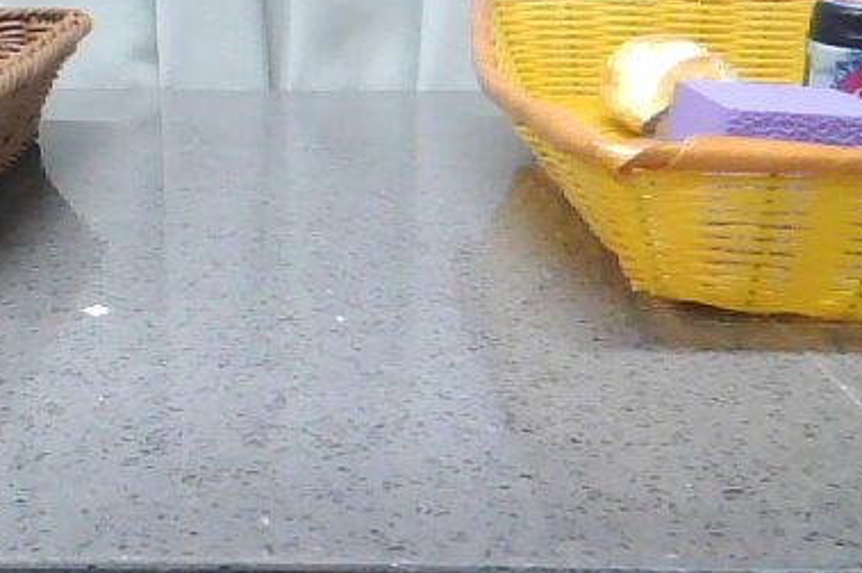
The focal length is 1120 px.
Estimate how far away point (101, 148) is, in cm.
85.7
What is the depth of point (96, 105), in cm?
84.1
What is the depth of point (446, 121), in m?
0.838
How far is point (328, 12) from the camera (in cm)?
80.9
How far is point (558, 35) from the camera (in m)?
0.667
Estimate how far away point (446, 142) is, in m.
0.846
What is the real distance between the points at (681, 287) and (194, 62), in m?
0.544
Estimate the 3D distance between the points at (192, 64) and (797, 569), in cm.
67.2
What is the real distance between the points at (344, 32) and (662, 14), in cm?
24.0
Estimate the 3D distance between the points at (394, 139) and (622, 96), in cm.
29.5
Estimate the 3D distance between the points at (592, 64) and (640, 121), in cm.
10.4
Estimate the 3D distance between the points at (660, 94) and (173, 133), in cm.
39.4
